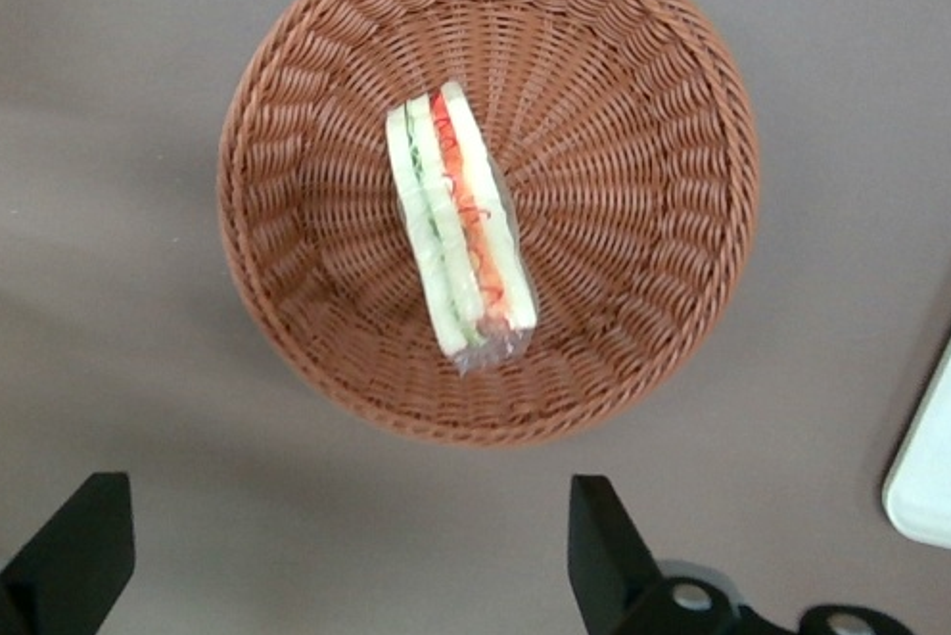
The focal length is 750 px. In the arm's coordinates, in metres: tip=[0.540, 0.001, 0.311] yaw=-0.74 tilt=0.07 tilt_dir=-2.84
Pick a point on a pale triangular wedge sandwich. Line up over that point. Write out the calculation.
Pale triangular wedge sandwich: at (461, 223)
Going straight down, the gripper lands at: (406, 221)
Gap right in the image ≈ 0.030 m
Gap up in the image ≈ 0.014 m
Image right, in the arm's axes = (cos(yaw), sin(yaw)) = (cos(-0.74), sin(-0.74)) = (0.738, -0.674)
Image up, in the arm's axes = (-sin(yaw), cos(yaw)) = (0.674, 0.738)
Move = gap right × image right + gap up × image up = 0.030 × (0.738, -0.674) + 0.014 × (0.674, 0.738) = (0.032, -0.010) m
Goal = tip + move = (0.540, 0.001) + (0.032, -0.010) = (0.572, -0.009) m
Distance to move = √(0.032² + (-0.010)²) = 0.034 m
Already lined up (within 0.02 m)? 0.034 ≥ 0.02, so no
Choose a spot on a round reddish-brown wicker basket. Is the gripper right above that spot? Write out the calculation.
Round reddish-brown wicker basket: at (647, 119)
Going straight down, the gripper lands at: (406, 221)
Gap right in the image ≈ 0.141 m
Gap up in the image ≈ 0.061 m
Image right, in the arm's axes = (cos(yaw), sin(yaw)) = (cos(-0.74), sin(-0.74)) = (0.738, -0.674)
Image up, in the arm's axes = (-sin(yaw), cos(yaw)) = (0.674, 0.738)
Move = gap right × image right + gap up × image up = 0.141 × (0.738, -0.674) + 0.061 × (0.674, 0.738) = (0.145, -0.050) m
Goal = tip + move = (0.540, 0.001) + (0.145, -0.050) = (0.685, -0.049) m
Distance to move = √(0.145² + (-0.050)²) = 0.153 m
Lined up (within 0.02 m)? 0.153 ≥ 0.02, so no
